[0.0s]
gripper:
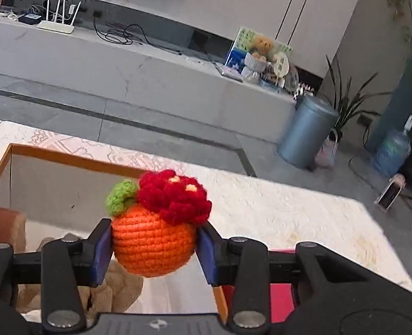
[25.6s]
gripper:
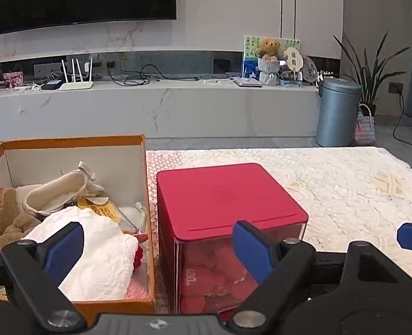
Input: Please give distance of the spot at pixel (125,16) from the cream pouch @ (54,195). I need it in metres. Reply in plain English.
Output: In the real scene, the spot at pixel (125,16) and the cream pouch @ (54,195) are separated by 1.60 m, point to point.
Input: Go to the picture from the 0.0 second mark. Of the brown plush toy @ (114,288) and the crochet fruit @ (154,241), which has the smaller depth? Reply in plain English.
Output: Of the two, the brown plush toy @ (114,288) and the crochet fruit @ (154,241), the one nearest the camera is the crochet fruit.
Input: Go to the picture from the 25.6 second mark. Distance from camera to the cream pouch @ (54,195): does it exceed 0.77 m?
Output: no
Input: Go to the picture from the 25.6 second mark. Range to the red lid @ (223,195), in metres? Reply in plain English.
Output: From where the picture was taken, the red lid @ (223,195) is about 0.29 m away.
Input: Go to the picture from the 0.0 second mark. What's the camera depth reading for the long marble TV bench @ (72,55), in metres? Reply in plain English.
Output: From where the picture was taken, the long marble TV bench @ (72,55) is about 1.48 m away.
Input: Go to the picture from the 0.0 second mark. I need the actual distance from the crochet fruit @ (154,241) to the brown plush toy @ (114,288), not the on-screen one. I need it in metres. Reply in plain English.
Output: Measured point to point, the crochet fruit @ (154,241) and the brown plush toy @ (114,288) are 0.19 m apart.
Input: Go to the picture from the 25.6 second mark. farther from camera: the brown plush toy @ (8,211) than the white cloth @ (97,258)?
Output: yes
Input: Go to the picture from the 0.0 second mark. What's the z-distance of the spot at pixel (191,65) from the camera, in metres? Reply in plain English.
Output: The z-distance from the camera to the spot at pixel (191,65) is 1.69 m.
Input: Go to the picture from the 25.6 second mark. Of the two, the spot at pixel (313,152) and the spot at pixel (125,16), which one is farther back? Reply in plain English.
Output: Of the pair the spot at pixel (313,152) and the spot at pixel (125,16), the one farther out is the spot at pixel (125,16).
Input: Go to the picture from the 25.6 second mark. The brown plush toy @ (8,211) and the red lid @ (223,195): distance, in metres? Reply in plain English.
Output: The distance from the brown plush toy @ (8,211) to the red lid @ (223,195) is 0.26 m.
